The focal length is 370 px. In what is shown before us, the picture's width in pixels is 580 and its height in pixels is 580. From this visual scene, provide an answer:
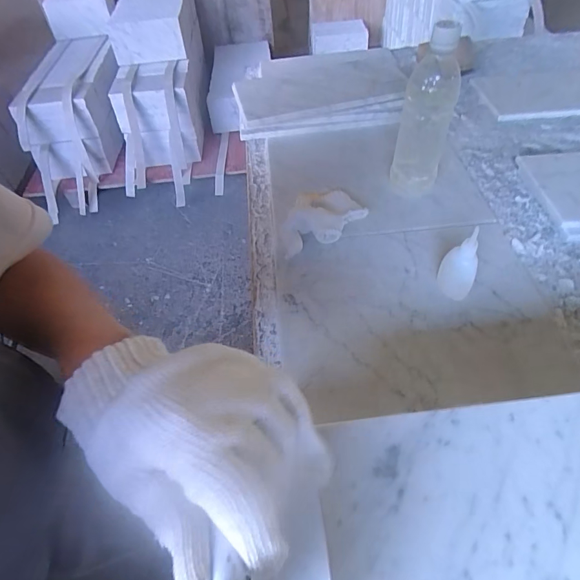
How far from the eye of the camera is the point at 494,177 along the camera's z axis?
1.946 ft

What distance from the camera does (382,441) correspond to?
24.5 centimetres

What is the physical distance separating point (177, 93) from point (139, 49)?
416 millimetres

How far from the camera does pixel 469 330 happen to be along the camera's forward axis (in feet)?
1.347

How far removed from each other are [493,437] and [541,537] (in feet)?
0.181

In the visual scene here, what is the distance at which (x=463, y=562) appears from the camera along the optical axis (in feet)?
0.671

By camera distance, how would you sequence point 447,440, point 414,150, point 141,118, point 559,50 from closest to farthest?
point 447,440
point 414,150
point 559,50
point 141,118

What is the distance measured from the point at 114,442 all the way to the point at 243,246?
1506 mm

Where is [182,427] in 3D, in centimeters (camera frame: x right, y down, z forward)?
(-4.7, 6.0, 16.2)

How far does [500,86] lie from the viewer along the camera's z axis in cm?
76.0

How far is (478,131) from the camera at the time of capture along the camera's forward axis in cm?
67.1

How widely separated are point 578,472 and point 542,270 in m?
0.315

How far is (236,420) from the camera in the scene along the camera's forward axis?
0.585ft

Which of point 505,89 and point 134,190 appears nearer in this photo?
point 505,89

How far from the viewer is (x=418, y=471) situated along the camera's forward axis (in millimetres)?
233

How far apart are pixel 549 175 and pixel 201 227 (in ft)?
4.651

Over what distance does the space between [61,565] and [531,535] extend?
29.8 cm

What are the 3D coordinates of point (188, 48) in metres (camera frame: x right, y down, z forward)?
(-0.520, -1.242, 1.912)

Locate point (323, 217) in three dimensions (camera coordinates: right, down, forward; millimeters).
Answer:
(45, -95, 489)

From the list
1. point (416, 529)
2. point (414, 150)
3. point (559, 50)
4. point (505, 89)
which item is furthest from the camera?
point (559, 50)

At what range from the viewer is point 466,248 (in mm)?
389

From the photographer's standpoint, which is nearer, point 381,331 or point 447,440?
point 447,440

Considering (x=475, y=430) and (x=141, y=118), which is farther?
(x=141, y=118)
